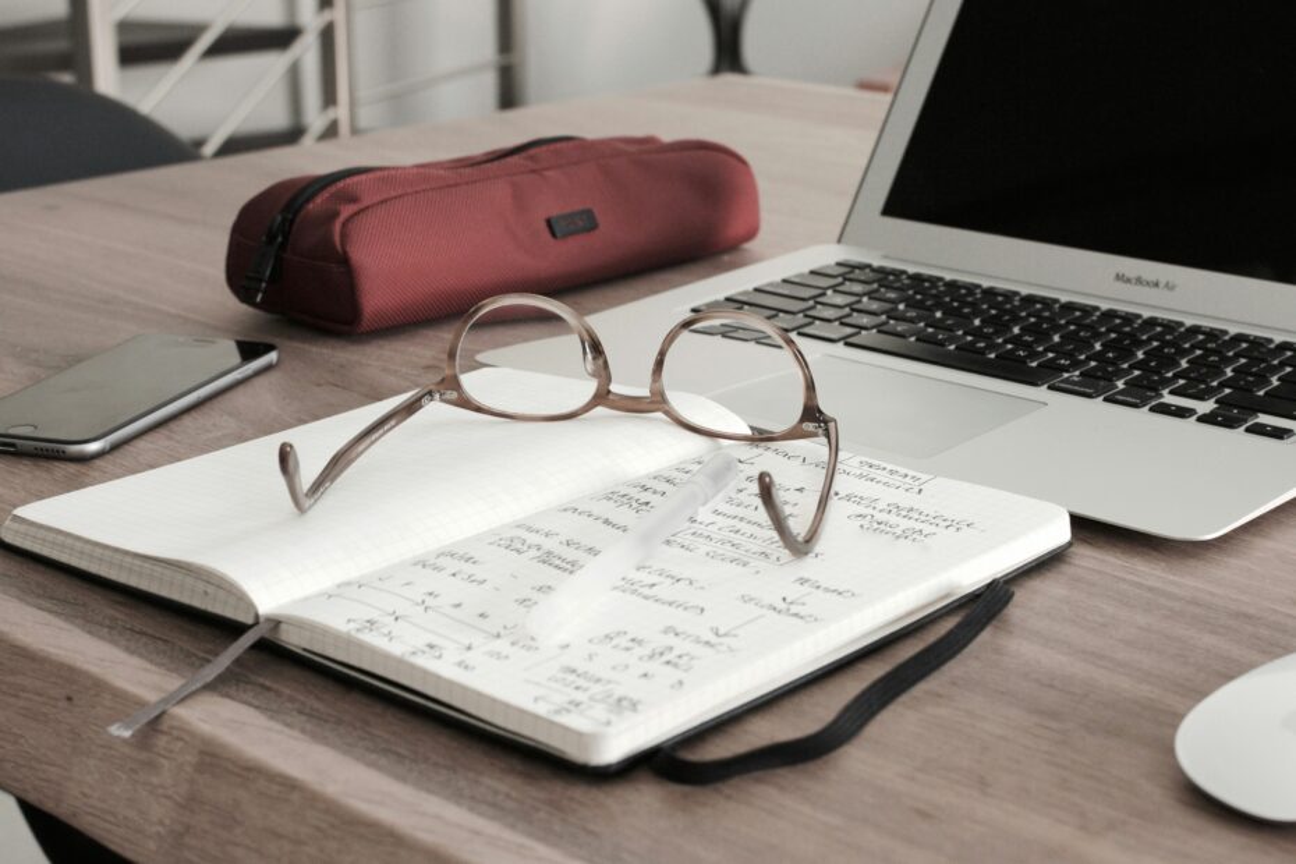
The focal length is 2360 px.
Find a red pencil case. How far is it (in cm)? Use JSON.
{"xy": [485, 229], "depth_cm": 82.1}
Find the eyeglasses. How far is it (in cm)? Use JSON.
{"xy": [605, 399], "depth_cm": 65.9}
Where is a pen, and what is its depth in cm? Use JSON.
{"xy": [630, 549], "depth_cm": 56.7}
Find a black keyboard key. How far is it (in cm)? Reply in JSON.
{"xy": [955, 358], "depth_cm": 74.1}
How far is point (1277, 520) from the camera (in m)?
0.639
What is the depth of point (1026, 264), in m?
0.828
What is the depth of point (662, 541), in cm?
58.3
